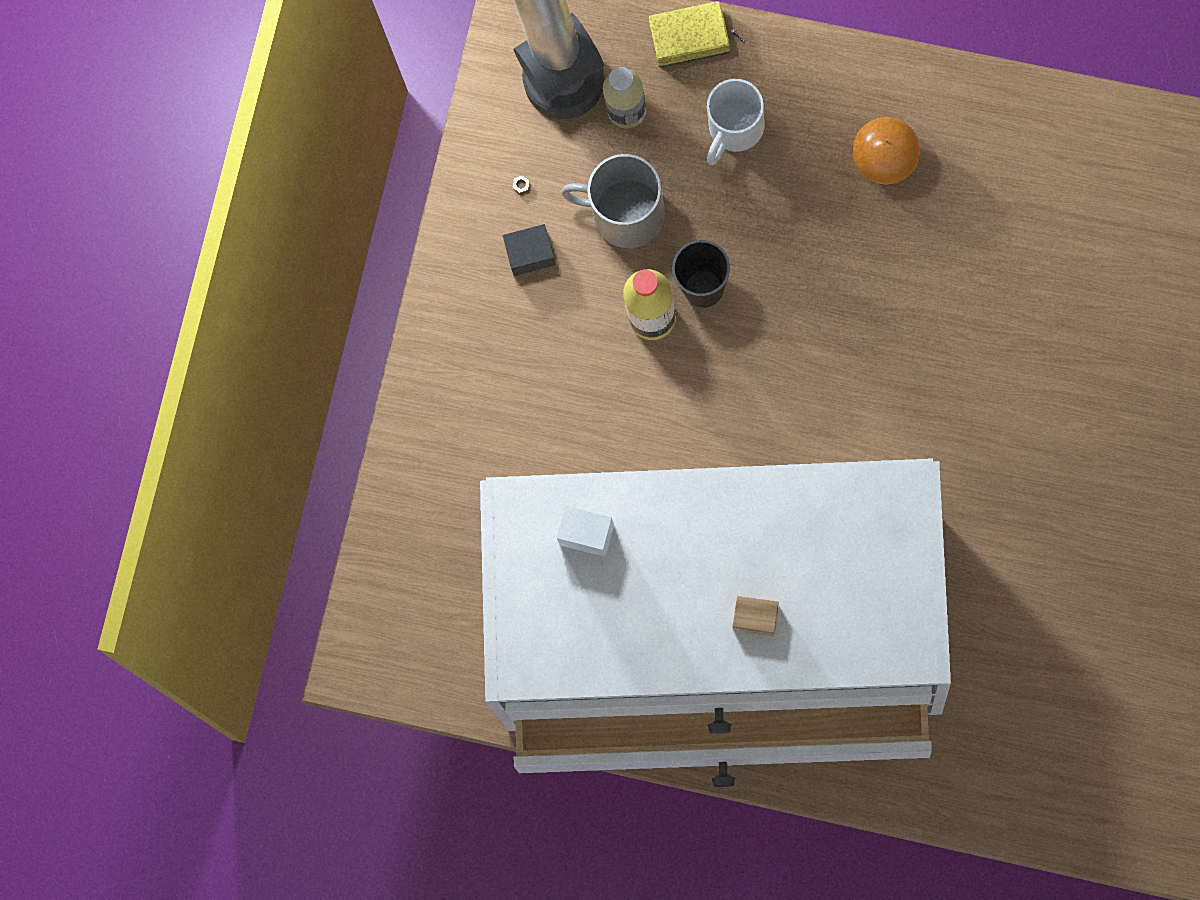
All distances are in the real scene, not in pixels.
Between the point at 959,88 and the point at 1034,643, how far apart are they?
2.338 ft

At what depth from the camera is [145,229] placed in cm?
508.8

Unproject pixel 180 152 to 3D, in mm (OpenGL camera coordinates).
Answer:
(-633, 449, -5109)

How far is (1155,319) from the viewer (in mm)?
4205

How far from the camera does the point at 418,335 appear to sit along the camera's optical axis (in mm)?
4262

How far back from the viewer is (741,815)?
15.934ft

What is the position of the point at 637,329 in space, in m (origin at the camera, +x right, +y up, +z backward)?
(0.047, 0.150, -4.208)

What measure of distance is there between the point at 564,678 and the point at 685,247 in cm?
60.2

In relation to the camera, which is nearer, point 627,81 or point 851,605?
point 851,605

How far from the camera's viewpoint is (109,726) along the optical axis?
4.94m

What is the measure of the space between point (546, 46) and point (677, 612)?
0.73 m

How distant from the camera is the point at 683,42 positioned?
428.0cm

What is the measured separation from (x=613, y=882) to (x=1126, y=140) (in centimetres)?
133.6

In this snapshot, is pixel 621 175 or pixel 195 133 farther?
pixel 195 133

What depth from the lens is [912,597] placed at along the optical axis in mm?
3863

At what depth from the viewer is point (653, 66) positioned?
4.31m

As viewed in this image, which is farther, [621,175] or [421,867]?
[421,867]
